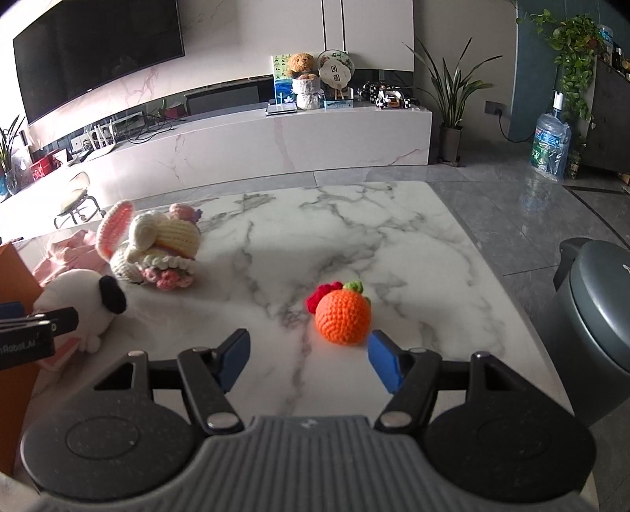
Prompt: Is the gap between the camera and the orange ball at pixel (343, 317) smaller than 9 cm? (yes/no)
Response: No

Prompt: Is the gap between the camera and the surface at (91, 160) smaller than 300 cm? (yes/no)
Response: Yes

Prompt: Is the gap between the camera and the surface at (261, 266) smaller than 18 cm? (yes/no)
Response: No

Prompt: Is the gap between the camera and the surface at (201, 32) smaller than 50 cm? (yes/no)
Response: No

